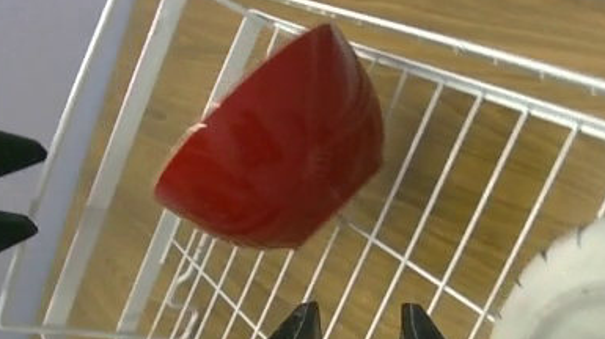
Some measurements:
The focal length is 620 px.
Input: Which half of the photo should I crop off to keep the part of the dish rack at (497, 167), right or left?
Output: left
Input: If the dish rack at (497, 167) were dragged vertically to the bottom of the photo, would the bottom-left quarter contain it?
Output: no
